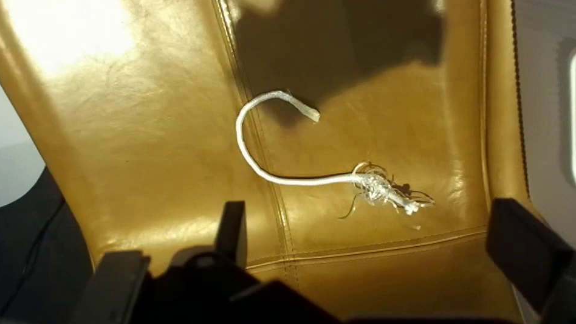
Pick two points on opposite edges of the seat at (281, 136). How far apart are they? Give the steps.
True size ≈ 46.3 cm
Edges: (31, 136), (519, 136)
Size in the image = 519 − 31 = 488 px
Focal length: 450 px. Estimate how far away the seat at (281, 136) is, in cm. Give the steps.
Depth = focal length × true size ÷ size in the image = 450 × 46.3 ÷ 488 = 42.7 cm
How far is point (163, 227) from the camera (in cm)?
47.3
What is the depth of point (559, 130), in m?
0.332
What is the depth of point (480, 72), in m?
0.396
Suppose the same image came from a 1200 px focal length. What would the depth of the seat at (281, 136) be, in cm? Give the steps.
Depth = focal length × true size ÷ size in the image = 1200 × 46.3 ÷ 488 = 113.9 cm
